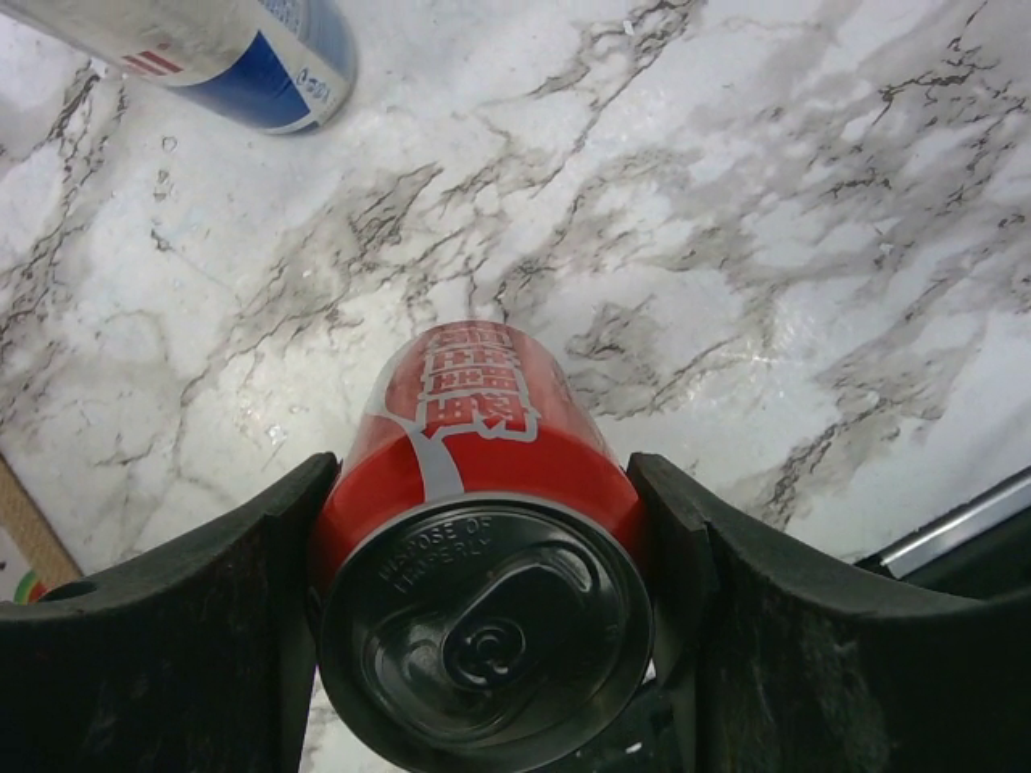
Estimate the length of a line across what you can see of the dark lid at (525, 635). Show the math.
Actual span ≈ 5.2 cm
Edge pixels: (321, 635), (650, 635)
Span in the image = 650 - 321 = 329 px
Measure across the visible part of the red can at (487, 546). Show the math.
Actual span ≈ 5.8 cm
Edge pixels: (310, 560), (644, 535)
Span in the image = √((644 - 310)² + (560 - 535)²) = 335 px
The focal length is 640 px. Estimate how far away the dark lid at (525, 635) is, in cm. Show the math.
Distance = focal length × actual span / span in the image = 640 × 5.2 / 329 = 10.1 cm
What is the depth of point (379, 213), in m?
0.229
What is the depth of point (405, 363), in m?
0.163
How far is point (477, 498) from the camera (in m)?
0.095
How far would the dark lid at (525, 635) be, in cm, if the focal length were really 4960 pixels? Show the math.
Distance = focal length × actual span / span in the image = 4960 × 5.2 / 329 = 78.4 cm
